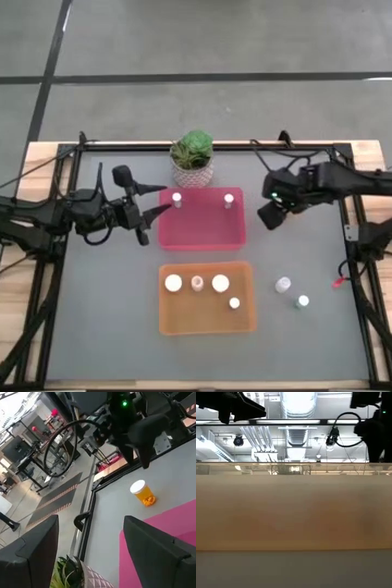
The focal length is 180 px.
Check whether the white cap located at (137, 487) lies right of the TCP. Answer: yes
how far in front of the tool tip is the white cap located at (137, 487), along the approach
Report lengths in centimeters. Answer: 35.1 centimetres
